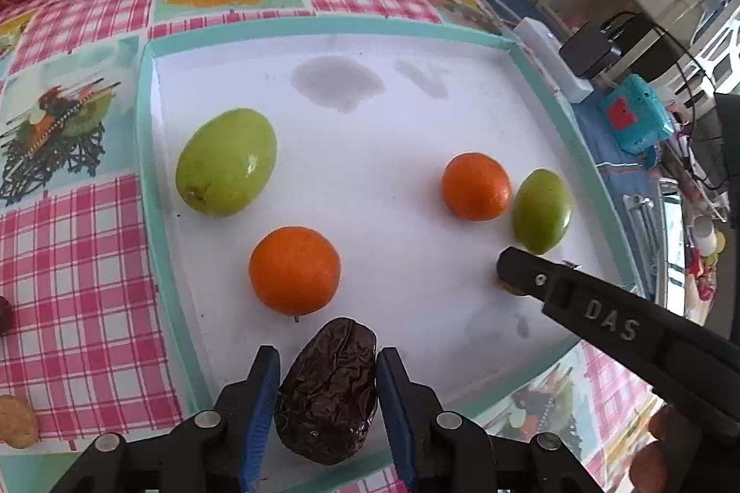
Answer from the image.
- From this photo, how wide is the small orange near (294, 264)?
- 3.5 cm
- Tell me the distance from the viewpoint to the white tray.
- 17.5 cm
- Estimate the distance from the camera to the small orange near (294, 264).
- 12.6 cm
